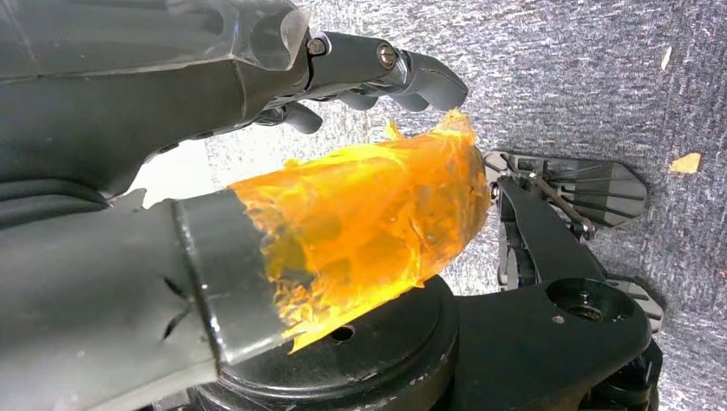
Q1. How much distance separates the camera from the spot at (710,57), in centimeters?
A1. 39.6 cm

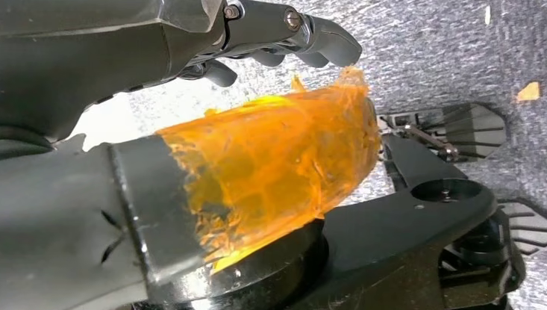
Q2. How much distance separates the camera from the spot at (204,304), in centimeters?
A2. 13.4 cm

